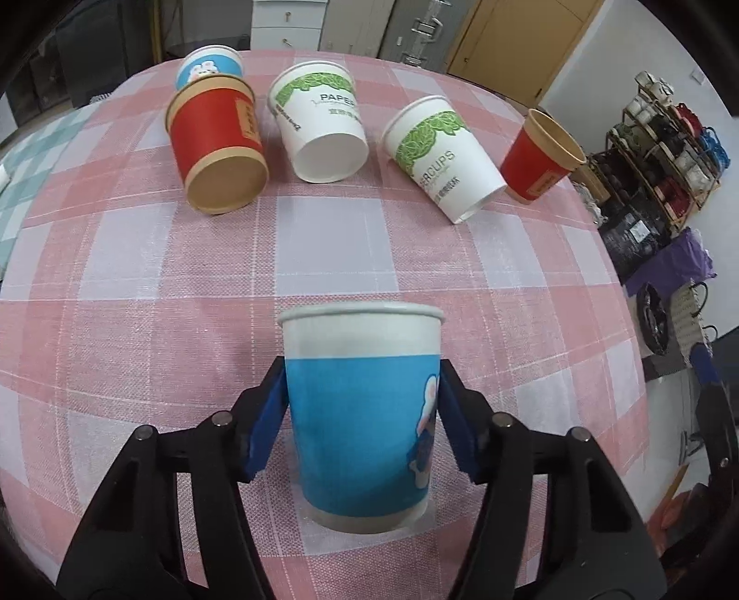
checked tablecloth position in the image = (184,258)
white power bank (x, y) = Not in view
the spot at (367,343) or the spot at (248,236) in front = The spot at (367,343)
